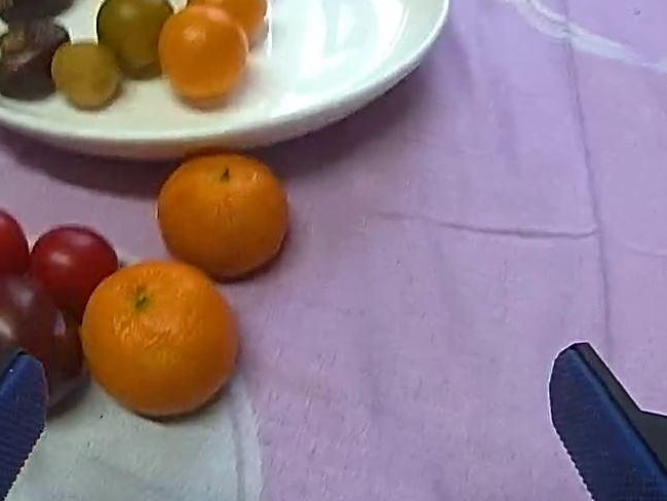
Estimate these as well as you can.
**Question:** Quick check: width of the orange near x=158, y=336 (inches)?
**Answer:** About 1.8 inches.

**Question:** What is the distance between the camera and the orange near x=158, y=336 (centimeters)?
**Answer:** About 16.1 centimeters.

